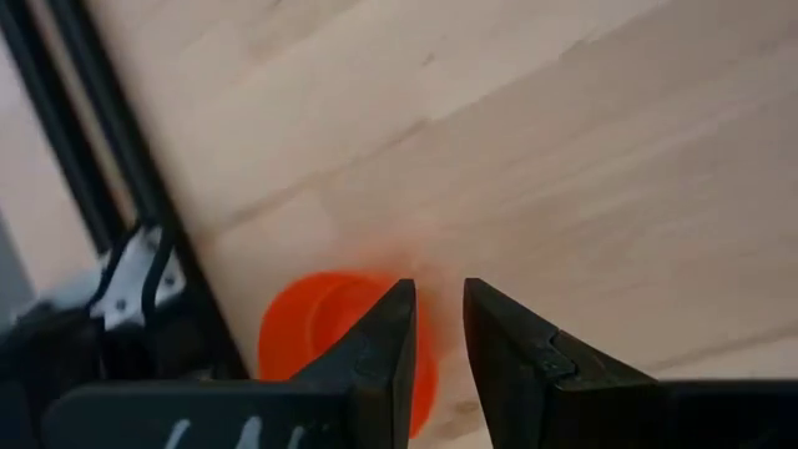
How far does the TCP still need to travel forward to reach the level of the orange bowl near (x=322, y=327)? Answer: 13.8 centimeters
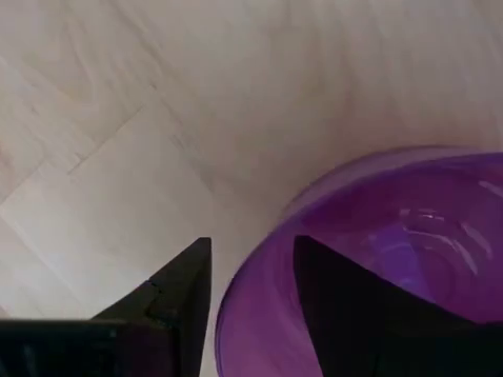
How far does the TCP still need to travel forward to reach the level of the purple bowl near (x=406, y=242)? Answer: 1.1 centimeters
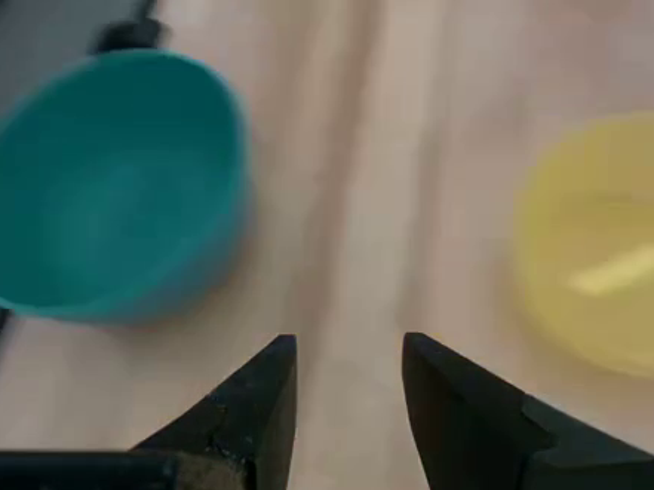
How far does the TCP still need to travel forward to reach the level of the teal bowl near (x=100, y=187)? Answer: 18.3 centimeters
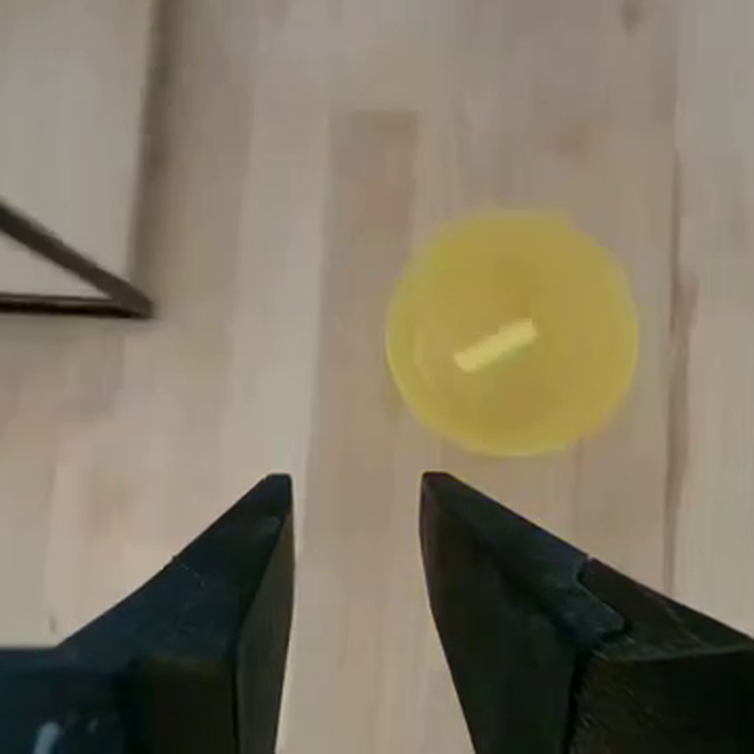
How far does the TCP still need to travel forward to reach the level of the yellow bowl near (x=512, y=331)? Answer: 25.4 centimeters
